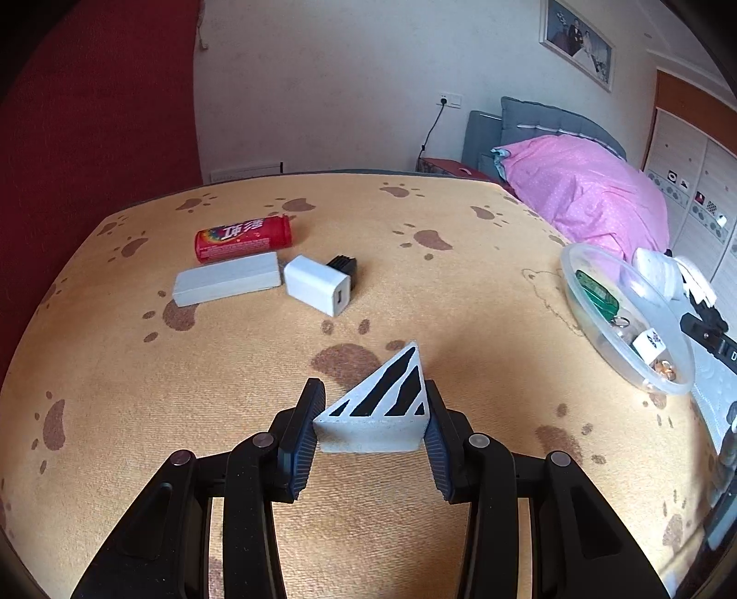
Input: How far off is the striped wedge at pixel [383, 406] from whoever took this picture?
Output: 3.9 inches
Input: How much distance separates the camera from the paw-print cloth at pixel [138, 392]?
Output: 5.4 inches
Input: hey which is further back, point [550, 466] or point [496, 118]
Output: Point [496, 118]
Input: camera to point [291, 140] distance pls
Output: 49.3 inches
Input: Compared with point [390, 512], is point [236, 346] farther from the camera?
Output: Yes
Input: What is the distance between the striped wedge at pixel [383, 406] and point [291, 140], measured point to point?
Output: 60.8 inches
